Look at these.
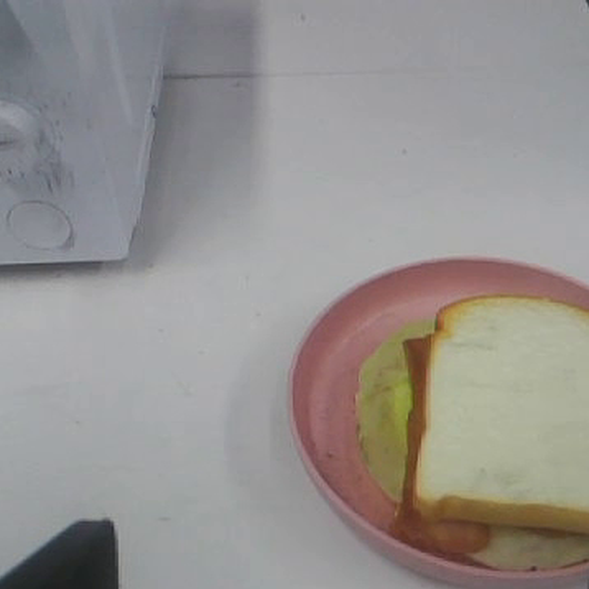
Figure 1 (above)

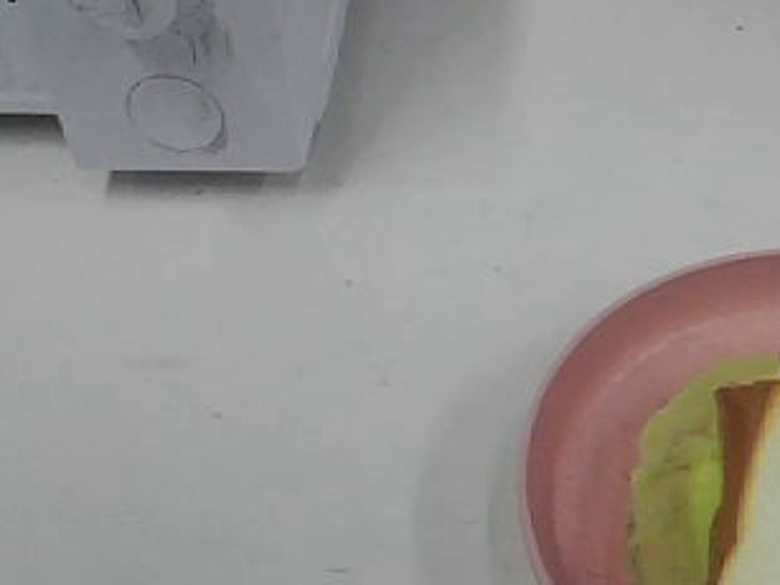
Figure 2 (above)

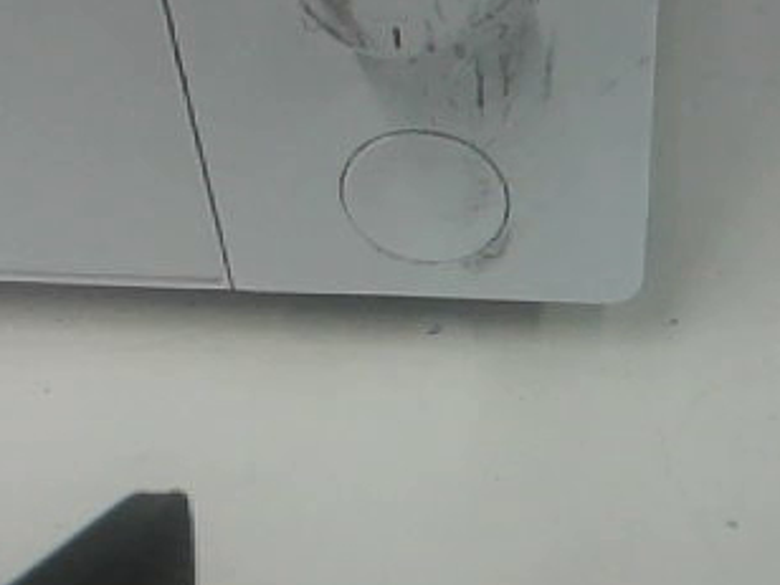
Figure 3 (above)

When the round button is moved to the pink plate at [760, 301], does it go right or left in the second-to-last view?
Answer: right
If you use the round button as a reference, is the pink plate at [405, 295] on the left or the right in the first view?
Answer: right
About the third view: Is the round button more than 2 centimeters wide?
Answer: yes
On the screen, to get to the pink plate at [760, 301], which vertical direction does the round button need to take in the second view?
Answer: down
